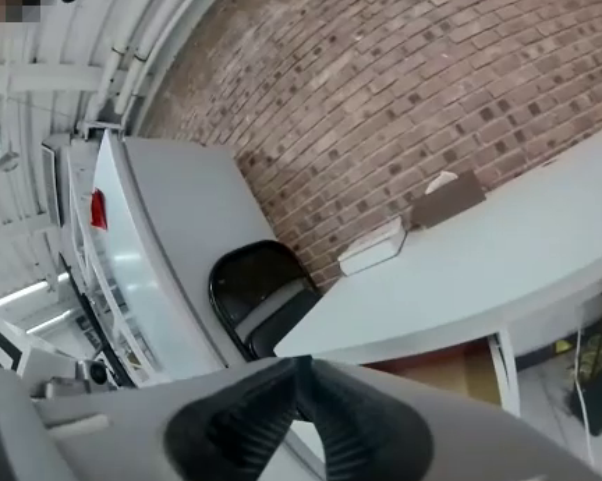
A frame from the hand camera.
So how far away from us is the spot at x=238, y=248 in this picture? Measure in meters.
0.725 m.
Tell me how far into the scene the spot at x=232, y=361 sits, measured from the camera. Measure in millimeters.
Depth: 537 mm.
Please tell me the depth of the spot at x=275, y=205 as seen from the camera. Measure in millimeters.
1006 mm.
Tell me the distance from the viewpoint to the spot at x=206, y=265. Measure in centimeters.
It's about 63.9 cm away.
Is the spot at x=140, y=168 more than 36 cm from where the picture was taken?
Yes
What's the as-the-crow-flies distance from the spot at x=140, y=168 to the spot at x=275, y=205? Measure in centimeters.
It comes to 58.2 cm.
